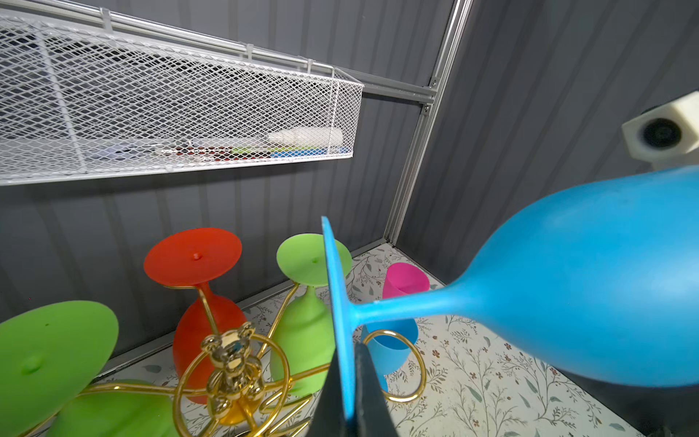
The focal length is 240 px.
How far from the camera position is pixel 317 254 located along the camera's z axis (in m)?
0.256

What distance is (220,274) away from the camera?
209mm

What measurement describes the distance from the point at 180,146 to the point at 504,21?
69.9 cm

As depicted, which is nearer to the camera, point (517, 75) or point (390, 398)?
point (390, 398)

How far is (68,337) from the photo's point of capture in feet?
0.483

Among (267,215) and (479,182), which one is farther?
(479,182)

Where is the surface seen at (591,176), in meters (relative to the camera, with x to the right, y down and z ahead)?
(0.496, -0.082, 0.501)

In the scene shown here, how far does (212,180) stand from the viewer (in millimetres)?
410

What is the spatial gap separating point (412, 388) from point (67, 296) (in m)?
0.573

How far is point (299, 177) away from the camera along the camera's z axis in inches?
20.86

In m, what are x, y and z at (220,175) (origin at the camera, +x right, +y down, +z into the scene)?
(-0.221, -0.069, 0.416)

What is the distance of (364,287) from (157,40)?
0.588 m

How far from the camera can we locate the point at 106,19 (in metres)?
0.238

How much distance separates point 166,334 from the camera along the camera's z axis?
1.592 feet

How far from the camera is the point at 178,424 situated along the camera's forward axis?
0.135m

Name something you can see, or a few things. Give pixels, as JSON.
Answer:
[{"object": "empty gold ring", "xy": [393, 367]}]

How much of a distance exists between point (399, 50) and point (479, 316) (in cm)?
60.4

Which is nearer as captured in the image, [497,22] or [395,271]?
[395,271]
